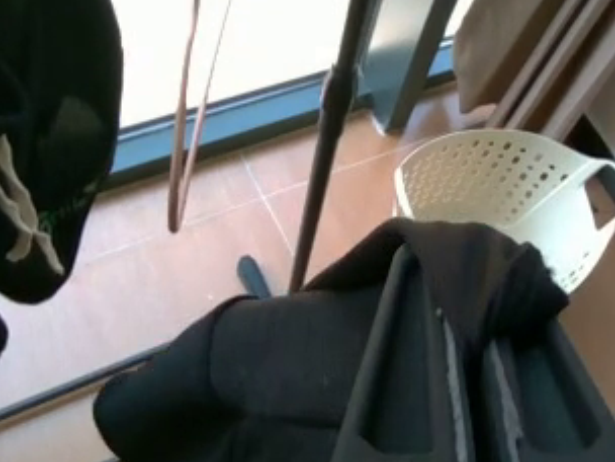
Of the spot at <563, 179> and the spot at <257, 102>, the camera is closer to the spot at <563, 179>.
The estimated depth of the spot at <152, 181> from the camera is 145 centimetres.
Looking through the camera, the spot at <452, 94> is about 167 centimetres away.
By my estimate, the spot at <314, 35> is 150 centimetres from the camera.
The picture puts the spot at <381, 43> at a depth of 144 centimetres.
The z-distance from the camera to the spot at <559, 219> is 132 centimetres.
